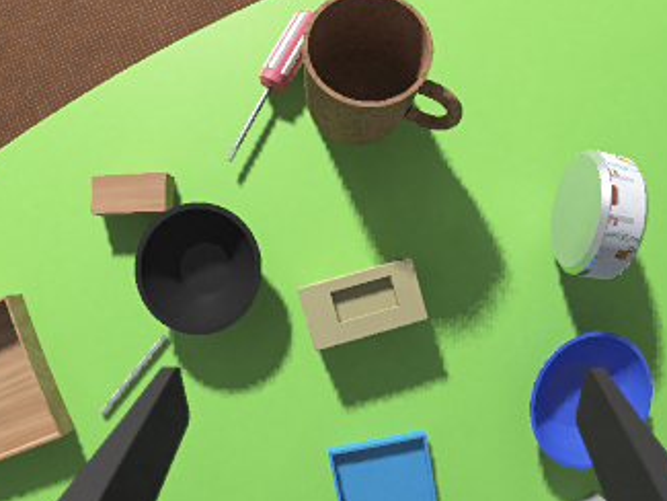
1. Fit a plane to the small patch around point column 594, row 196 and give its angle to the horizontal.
88°.
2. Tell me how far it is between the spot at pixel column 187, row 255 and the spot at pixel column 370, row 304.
13.0 cm.
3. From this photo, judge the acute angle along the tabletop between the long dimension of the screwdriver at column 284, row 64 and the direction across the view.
63°.
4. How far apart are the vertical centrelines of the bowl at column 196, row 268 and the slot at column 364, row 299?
10.9 cm.
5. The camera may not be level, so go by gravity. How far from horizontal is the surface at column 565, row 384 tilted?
0°.
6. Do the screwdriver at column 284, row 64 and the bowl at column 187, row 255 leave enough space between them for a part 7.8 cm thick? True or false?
False.
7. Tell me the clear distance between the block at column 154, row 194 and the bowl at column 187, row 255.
0.7 cm.
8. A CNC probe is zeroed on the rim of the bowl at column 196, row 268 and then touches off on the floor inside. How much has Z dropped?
2.7 cm.
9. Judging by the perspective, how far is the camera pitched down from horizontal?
88°.
